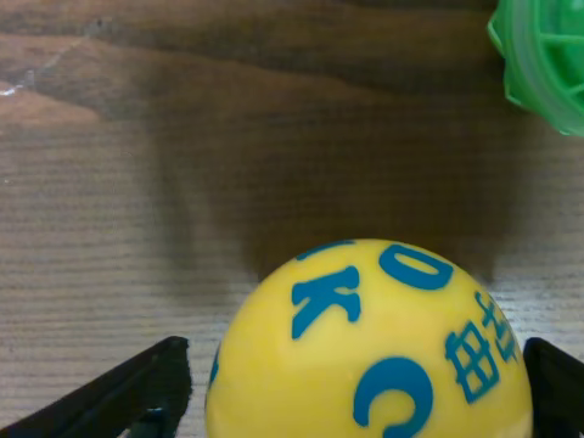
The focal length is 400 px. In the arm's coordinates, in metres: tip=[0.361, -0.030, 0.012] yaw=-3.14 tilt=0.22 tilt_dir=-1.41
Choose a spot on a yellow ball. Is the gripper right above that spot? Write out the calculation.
Yellow ball: at (368, 351)
Spot straight below the gripper: (348, 314)
Error right in the image ≈ 0.004 m
Error up in the image ≈ 0.023 m (measured in the arm's xy plane; from this camera angle, the point appears below the landing spot)
Image right, in the arm's axes = (cos(yaw), sin(yaw)) = (cos(-3.14), sin(-3.14)) = (-1.000, -0.002)
Image up, in the arm's axes = (-sin(yaw), cos(yaw)) = (0.002, -1.000)
Move = error right × image right + error up × image up = 0.004 × (-1.000, -0.002) + 0.023 × (0.002, -1.000) = (-0.004, -0.023) m
Target = tip + move = (0.361, -0.030) + (-0.004, -0.023) = (0.357, -0.053) m
Length of the move = √((-0.004)² + (-0.023)²) = 0.023 m
Lined up (within 0.02 m)? 0.023 ≥ 0.02, so no
